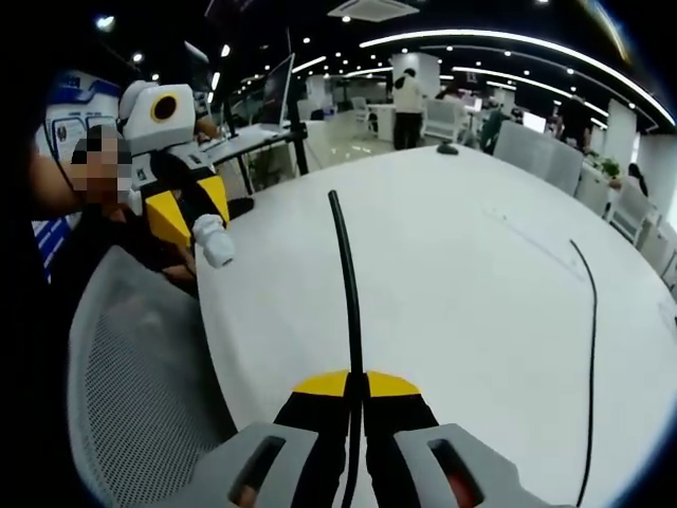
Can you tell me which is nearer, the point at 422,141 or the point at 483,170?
the point at 483,170

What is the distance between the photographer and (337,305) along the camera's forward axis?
11.10 inches

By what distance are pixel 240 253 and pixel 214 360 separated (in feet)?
0.69

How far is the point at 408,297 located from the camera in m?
0.28

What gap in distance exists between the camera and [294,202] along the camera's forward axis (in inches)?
19.94

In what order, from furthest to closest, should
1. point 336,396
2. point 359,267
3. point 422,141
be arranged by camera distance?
point 422,141
point 359,267
point 336,396

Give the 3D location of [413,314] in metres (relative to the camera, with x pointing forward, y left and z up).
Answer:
(0.262, -0.080, -0.063)

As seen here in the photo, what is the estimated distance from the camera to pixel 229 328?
26.0 centimetres

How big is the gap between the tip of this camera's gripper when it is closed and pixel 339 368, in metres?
0.11

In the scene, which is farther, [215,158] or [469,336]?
[215,158]

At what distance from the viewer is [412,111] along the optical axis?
263.9 cm

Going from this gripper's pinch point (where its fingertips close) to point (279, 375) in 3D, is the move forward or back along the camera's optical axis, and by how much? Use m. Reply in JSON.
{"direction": "forward", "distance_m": 0.088}

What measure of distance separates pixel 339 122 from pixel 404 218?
502.7cm

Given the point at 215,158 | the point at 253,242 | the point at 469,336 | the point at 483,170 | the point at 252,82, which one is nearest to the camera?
the point at 469,336

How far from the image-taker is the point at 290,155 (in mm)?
1903

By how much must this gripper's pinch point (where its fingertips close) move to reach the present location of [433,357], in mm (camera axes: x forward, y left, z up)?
(93, -89, -41)

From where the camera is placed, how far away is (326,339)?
0.810 feet

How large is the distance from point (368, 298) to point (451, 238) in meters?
0.20

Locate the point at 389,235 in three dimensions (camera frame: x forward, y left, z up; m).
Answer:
(0.384, -0.073, 0.049)

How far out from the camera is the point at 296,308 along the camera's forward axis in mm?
282

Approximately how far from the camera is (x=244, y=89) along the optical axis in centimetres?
387.7

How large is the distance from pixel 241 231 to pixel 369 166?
44.4cm

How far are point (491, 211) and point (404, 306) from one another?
359mm

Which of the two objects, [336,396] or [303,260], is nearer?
[336,396]

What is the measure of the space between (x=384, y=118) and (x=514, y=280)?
13.664 ft

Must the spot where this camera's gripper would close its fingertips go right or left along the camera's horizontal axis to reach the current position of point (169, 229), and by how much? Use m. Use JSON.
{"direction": "left", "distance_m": 0.116}

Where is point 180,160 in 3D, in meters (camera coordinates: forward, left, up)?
(0.142, 0.149, 0.092)
